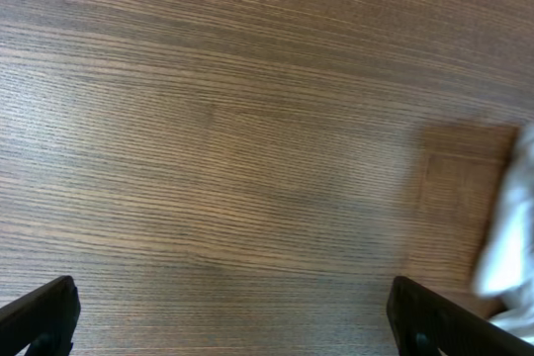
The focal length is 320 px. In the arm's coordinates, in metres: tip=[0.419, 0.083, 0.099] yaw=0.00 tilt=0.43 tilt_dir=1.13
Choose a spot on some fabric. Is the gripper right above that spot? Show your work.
Fabric: pixel (513, 275)
Where the gripper would land: (200, 220)
Error right in the image ≈ 0.255 m
Error up in the image ≈ -0.053 m
Image right, in the arm's axes = (cos(yaw), sin(yaw)) = (cos(0.00), sin(0.00)) = (1.000, 0.000)
Image up, in the arm's axes = (-sin(yaw), cos(yaw)) = (0.000, 1.000)
Move = error right × image right + error up × image up = 0.255 × (1.000, 0.000) + (-0.053) × (0.000, 1.000) = (0.255, -0.053) m
Target = tip + move = (0.419, 0.083) + (0.255, -0.053) = (0.674, 0.030) m
Length of the move = √(0.255² + (-0.053)²) = 0.260 m
Lined up (within 0.02 m)? 0.260 ≥ 0.02, so no
